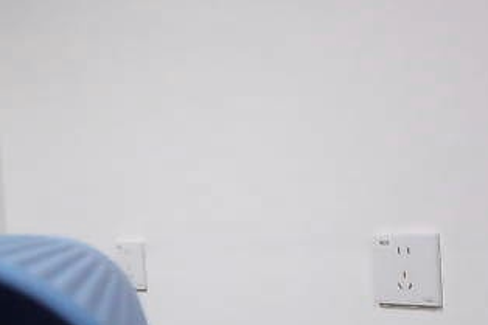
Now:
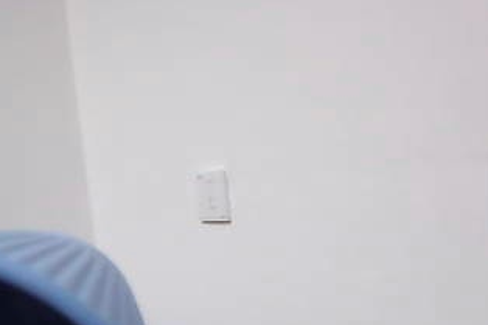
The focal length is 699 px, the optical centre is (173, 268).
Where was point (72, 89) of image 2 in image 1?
[1, 158]
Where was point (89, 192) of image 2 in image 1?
hidden
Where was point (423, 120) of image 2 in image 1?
[316, 209]
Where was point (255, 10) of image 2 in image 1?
[174, 101]
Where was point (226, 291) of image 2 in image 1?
out of view
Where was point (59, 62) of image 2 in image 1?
out of view
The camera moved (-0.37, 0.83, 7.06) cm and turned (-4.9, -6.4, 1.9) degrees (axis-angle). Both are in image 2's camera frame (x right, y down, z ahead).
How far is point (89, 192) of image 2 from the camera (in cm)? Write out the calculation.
Same point in image 1: hidden, so can't triangulate
Depth: about 125.9 cm
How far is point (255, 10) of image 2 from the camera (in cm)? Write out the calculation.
Same point in image 1: (174, 101)
Lens distortion: small
With the camera's turn undone = (174, 101) rotated by (4.9, 6.4, -1.9) degrees = (247, 34)
Shift in y = 34 - 10 = 24 px
Pixels from centre = 34 - 268 = -234 px
Depth = (focal length * move down - pixels from centre * move ahead) / shift = (699 * 0.83 - (-234) * 7.06) / 24 = (580.17 - (-1652.04)) / 24 = 2232.21 / 24 = 93.0 cm
